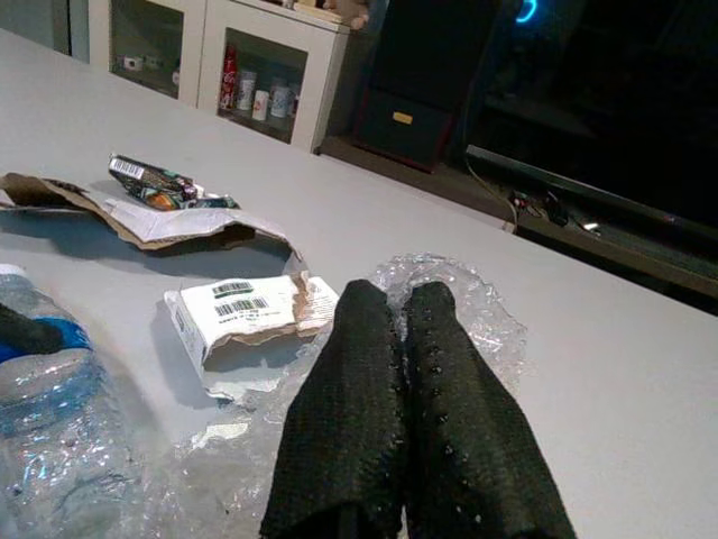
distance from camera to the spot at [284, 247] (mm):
421
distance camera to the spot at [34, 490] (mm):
163
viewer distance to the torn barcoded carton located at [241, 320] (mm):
257
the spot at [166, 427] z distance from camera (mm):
221
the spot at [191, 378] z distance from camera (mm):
254
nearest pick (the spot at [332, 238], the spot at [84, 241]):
spot at [84, 241]
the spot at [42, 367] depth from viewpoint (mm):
186
